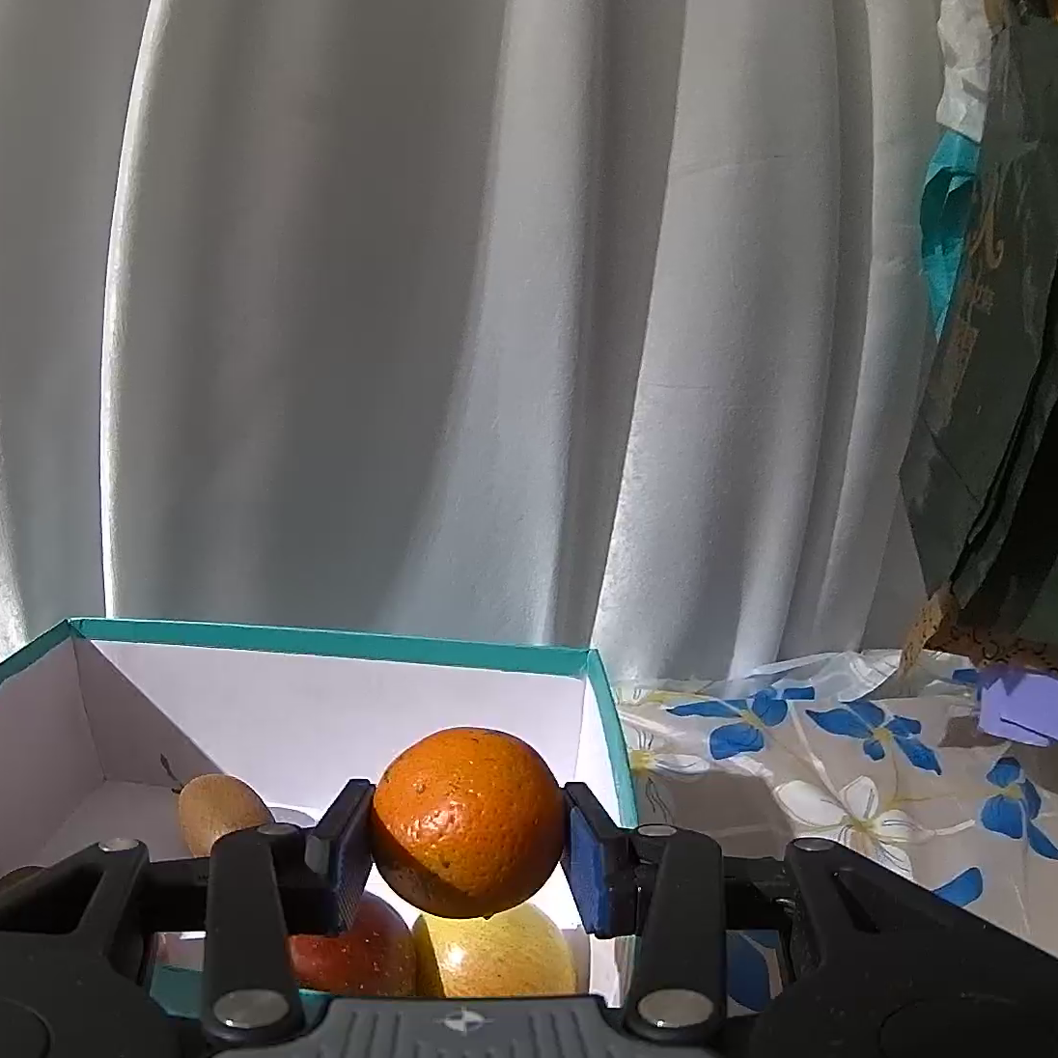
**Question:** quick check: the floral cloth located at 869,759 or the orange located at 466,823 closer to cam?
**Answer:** orange

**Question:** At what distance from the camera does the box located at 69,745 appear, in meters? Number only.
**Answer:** 0.362

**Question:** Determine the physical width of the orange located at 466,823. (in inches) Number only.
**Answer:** 1.3

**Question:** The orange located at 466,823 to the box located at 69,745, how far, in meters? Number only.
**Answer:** 0.335

